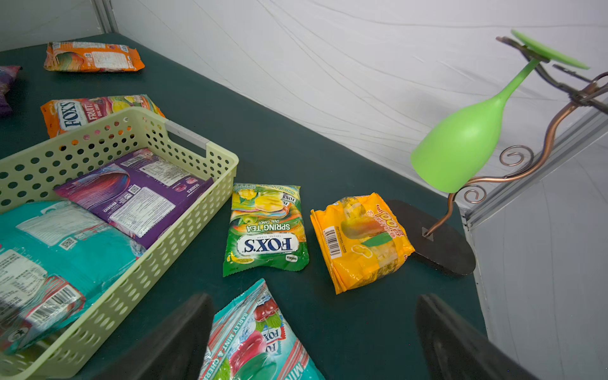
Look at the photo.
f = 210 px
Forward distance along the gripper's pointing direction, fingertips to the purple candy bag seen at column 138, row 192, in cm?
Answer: Still 22.9 cm.
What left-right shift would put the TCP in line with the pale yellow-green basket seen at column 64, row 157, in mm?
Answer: 340 mm to the left, roughly.
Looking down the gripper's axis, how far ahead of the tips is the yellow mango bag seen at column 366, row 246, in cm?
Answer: I'd say 22.0 cm.
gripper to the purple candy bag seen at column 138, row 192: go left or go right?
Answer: I'm going with left.
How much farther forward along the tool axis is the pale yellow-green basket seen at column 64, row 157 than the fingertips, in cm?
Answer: Around 21.1 cm to go.
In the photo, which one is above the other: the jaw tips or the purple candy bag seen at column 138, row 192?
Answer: The purple candy bag seen at column 138, row 192 appears above the jaw tips in the photo.
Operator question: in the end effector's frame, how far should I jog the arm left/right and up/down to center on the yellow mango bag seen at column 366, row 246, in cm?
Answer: Move the gripper 9.1 cm to the right and 15.9 cm down.
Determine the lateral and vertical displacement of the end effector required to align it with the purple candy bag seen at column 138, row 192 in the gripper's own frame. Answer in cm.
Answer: The alignment correction needed for the purple candy bag seen at column 138, row 192 in the end effector's frame is 27.3 cm to the left and 6.9 cm down.
